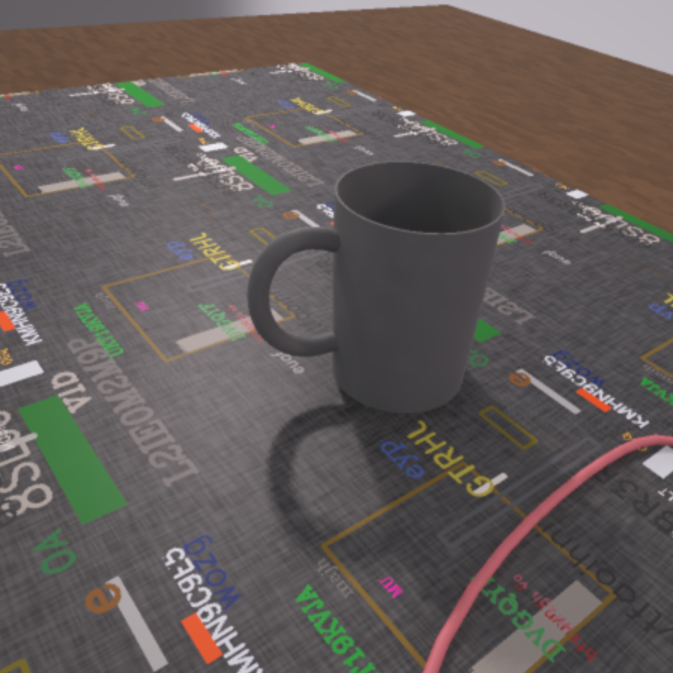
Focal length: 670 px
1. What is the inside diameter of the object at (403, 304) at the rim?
~7 centimeters
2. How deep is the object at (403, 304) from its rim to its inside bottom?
~10 centimeters
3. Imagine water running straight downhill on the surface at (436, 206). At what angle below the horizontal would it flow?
~89°
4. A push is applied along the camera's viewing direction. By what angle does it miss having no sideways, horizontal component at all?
~54°
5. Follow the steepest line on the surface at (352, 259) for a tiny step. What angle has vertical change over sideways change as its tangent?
~88°
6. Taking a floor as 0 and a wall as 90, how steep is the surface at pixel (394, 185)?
~89°
